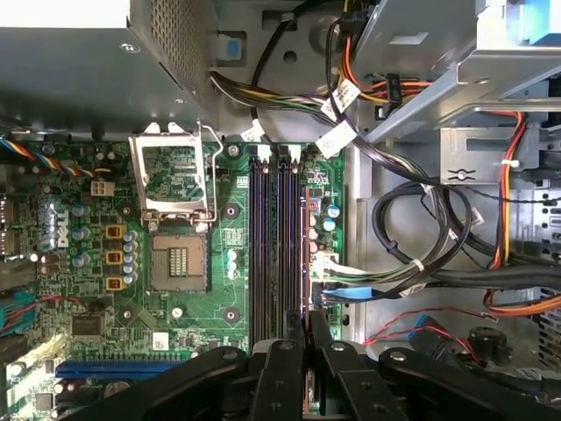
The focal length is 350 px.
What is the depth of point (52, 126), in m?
0.236
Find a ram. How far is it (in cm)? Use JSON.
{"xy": [306, 254], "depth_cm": 23.9}
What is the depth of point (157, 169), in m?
0.248
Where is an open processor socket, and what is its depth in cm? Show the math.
Location: (177, 260)
Edge pixels: (152, 262), (207, 262)
Size in pixels = 207 - 152 = 55 px
True size ≈ 3.9 cm
Depth = focal length * true size / size in pixels = 350 * 3.9 / 55 = 24.8 cm
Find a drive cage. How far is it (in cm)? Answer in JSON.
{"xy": [491, 79], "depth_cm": 12.6}
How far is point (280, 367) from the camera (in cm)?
10.0
